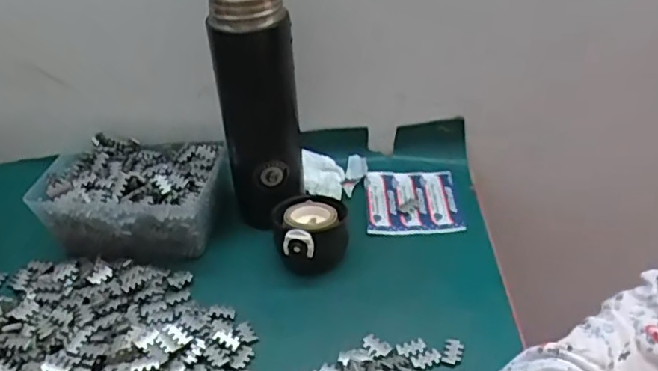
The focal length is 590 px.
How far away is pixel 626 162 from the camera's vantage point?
0.62m

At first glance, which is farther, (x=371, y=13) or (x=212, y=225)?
(x=212, y=225)

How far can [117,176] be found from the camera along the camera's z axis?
0.54 metres

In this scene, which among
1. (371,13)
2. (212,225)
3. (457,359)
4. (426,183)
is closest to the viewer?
(457,359)

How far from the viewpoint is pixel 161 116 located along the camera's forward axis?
615mm

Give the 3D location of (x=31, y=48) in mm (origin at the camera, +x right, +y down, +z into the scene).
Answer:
(-288, -132, 575)

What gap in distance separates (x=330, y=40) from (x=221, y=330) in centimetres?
27.3

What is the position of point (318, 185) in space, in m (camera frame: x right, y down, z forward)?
(-0.010, 0.000, 0.581)

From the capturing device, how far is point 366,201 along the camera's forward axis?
561mm

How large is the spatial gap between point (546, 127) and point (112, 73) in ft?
1.41

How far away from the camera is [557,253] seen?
735 mm

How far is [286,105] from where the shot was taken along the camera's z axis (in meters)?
0.52

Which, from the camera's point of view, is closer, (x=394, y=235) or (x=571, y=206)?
(x=394, y=235)

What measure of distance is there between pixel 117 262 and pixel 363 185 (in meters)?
0.24

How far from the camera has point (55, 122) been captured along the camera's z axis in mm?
624

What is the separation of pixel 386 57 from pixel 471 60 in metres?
0.08

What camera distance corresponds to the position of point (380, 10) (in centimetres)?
45.2

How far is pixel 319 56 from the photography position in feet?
1.87

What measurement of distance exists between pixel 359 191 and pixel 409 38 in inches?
6.35

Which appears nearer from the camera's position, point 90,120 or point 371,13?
point 371,13

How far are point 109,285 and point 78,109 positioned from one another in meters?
0.22

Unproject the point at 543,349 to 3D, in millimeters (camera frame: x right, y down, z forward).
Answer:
(111, 85, 307)

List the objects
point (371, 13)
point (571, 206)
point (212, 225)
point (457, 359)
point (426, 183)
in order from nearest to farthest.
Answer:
point (457, 359), point (371, 13), point (212, 225), point (426, 183), point (571, 206)
